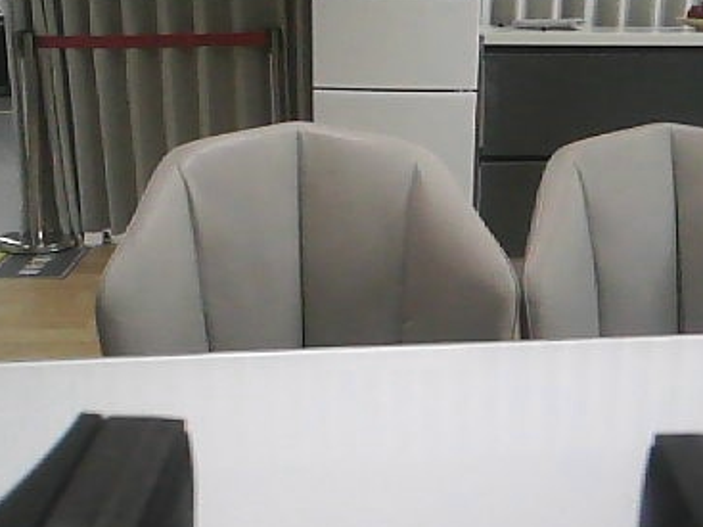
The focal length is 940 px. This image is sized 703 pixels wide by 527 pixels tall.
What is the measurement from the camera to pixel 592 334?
118.2cm

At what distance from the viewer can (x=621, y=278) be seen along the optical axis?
120.8cm

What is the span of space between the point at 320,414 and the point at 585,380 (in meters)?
0.24

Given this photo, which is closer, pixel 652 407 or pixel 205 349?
pixel 652 407

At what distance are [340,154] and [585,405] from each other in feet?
1.76

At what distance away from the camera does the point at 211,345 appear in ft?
3.77

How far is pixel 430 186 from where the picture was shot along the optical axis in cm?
116.8

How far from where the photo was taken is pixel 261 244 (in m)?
1.17

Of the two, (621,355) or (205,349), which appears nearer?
(621,355)

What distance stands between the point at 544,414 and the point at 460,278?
1.220ft

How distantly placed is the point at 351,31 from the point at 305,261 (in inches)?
85.58

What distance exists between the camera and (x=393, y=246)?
116.9cm

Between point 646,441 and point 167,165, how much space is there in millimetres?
684

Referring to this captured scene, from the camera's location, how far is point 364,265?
1.18 m

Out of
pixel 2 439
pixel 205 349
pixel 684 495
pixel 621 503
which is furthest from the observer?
pixel 205 349

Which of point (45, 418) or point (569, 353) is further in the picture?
point (569, 353)

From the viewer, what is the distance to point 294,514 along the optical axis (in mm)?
627

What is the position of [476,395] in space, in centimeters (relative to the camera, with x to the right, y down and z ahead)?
(10.7, 11.4, 80.4)

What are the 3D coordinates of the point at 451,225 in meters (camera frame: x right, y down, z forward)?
(0.122, -0.047, 1.139)

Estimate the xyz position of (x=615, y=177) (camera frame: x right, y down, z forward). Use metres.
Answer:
(0.348, -0.114, 1.217)

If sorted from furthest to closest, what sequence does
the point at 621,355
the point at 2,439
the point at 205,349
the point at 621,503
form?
the point at 205,349 > the point at 621,355 > the point at 2,439 > the point at 621,503

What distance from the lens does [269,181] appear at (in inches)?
46.46

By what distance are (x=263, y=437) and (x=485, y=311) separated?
447mm
